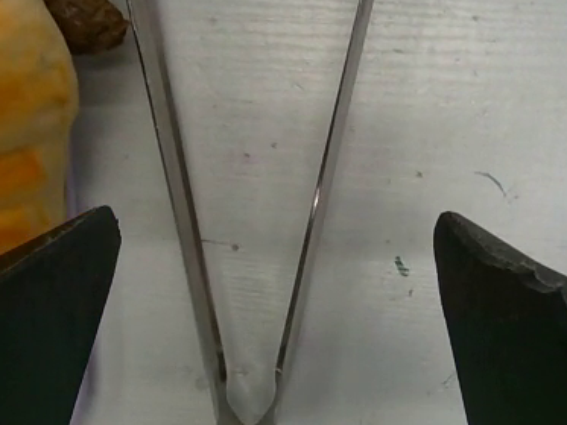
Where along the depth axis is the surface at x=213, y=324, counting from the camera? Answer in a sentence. In camera coordinates, the surface at x=213, y=324 has a depth of 0.232 m.
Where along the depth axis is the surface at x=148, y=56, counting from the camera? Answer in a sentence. In camera coordinates, the surface at x=148, y=56 has a depth of 0.213 m.
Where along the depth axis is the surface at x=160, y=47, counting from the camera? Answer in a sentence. In camera coordinates, the surface at x=160, y=47 has a depth of 0.213 m.
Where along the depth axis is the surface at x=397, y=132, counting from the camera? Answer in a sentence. In camera coordinates, the surface at x=397, y=132 has a depth of 0.211 m.
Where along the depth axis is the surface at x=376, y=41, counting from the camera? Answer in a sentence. In camera coordinates, the surface at x=376, y=41 has a depth of 0.206 m.
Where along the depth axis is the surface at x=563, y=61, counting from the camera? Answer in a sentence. In camera coordinates, the surface at x=563, y=61 has a depth of 0.201 m.
